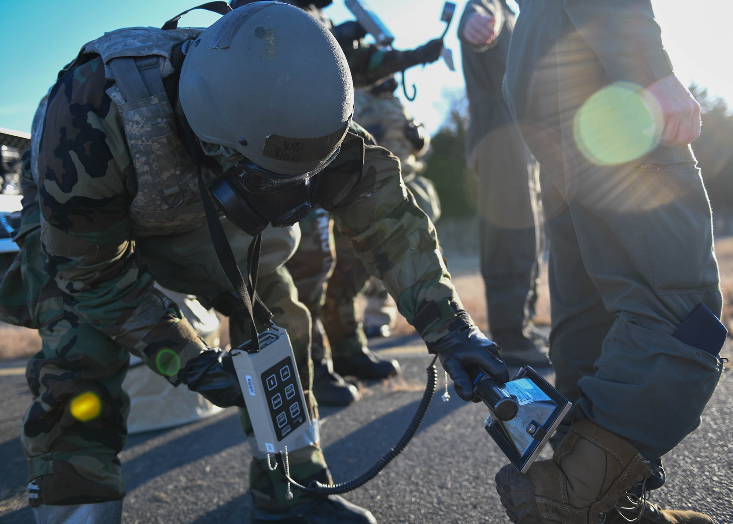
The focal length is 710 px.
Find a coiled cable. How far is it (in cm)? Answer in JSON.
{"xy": [385, 455], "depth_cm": 151.7}
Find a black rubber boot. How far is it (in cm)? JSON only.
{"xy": [317, 512], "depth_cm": 161.2}
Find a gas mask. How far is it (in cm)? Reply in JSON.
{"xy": [264, 196], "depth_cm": 142.4}
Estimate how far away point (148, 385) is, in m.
2.214
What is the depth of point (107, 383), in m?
1.537
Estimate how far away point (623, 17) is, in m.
1.381
